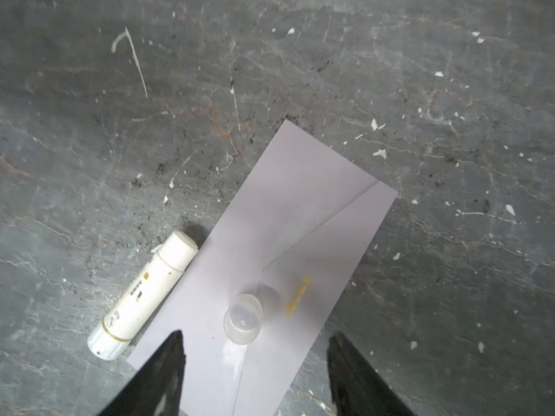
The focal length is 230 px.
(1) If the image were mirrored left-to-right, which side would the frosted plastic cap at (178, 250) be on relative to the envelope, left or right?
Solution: Right
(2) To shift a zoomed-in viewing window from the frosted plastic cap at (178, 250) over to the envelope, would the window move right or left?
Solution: Right
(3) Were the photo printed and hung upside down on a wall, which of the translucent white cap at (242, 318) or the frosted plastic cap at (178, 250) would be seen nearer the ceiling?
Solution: The translucent white cap
